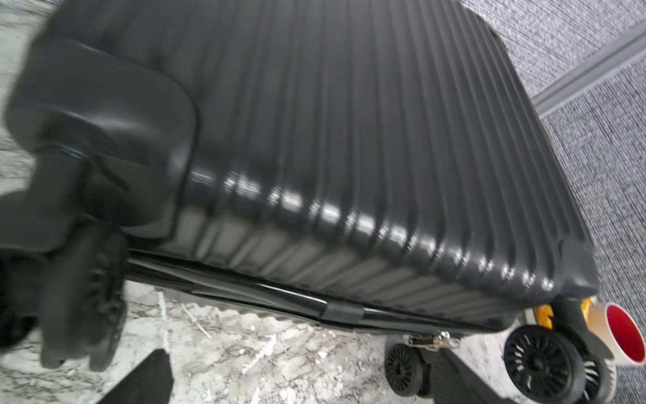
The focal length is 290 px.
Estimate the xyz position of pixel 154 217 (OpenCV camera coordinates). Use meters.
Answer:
(-0.079, 0.007, 0.129)

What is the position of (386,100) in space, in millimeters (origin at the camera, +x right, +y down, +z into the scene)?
(40, -60, 188)

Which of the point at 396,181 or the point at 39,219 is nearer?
the point at 39,219

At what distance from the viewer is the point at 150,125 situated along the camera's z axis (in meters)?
0.107

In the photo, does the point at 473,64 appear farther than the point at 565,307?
Yes

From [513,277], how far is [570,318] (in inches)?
3.20

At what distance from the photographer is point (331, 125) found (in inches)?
6.09

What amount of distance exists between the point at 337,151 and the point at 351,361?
28.3 centimetres

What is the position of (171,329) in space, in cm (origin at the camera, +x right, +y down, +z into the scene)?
(-14.5, 11.4, 26.8)

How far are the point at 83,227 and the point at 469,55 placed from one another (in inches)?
12.56

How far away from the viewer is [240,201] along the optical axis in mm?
124

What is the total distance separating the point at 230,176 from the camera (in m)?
0.120

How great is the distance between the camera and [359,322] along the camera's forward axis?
0.734 ft

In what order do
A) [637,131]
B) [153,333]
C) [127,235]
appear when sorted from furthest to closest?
[637,131] > [153,333] > [127,235]

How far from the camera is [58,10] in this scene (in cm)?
10.7

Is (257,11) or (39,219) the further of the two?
(257,11)

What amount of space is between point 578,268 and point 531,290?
5.8 centimetres

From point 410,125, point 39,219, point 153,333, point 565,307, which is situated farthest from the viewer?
point 153,333

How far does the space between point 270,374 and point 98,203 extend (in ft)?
0.811

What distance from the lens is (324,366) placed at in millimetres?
331

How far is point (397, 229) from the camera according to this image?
0.508ft

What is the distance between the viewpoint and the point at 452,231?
0.562 ft

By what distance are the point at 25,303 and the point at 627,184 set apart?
81.7 cm
